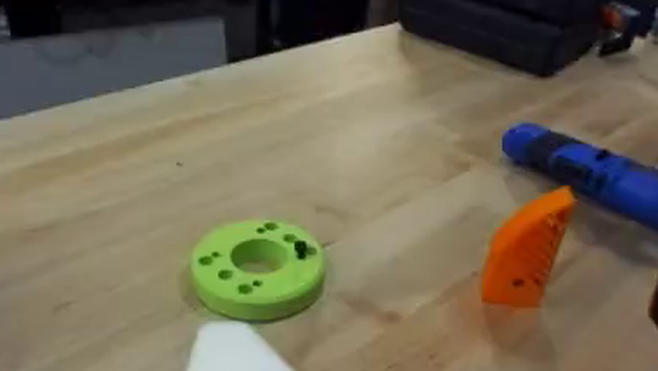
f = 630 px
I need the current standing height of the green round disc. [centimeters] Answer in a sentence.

I'd say 2.1cm.

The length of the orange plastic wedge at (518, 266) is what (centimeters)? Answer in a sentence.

I'd say 8.0cm.

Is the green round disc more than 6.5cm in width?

Yes

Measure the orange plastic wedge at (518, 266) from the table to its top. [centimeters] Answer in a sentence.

I'd say 8.1cm.

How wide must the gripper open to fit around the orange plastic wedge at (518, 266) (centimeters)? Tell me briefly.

Approximately 4.0cm.

